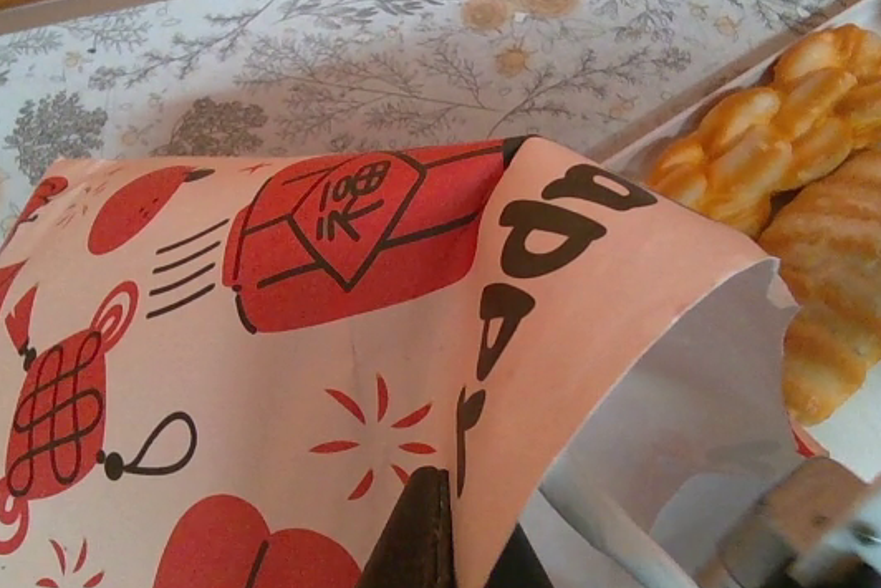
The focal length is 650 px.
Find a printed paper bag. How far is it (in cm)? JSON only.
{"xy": [313, 328], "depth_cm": 14.4}
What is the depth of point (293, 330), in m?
0.147
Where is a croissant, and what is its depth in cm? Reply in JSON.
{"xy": [843, 240], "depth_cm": 27.6}
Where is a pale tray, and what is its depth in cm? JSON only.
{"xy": [873, 431], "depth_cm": 28.9}
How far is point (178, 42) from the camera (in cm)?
39.1
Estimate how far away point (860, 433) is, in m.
0.289
